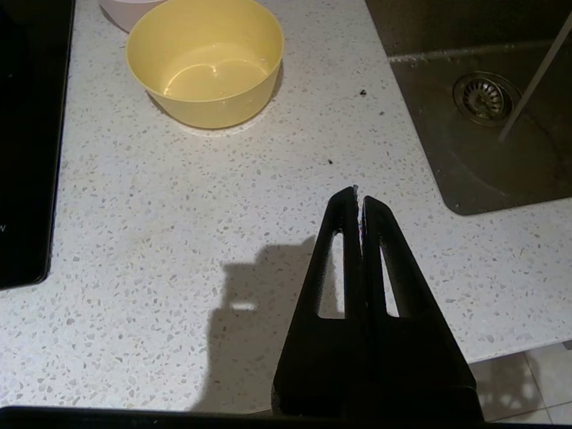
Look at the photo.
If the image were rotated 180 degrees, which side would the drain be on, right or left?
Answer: left
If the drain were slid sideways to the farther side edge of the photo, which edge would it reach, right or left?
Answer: left
